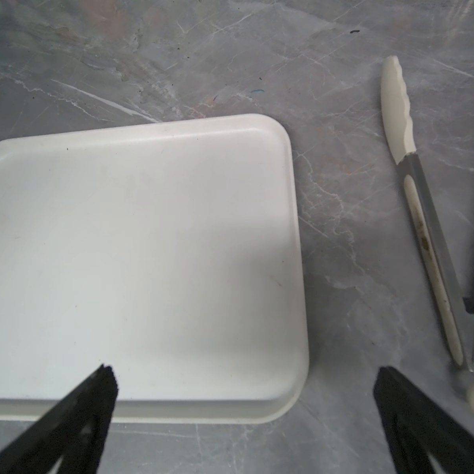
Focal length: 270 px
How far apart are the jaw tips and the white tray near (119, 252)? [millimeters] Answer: 164 mm
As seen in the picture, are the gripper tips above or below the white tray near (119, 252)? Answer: below
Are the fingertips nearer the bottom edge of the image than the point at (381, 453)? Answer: no
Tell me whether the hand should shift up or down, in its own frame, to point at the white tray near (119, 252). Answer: down
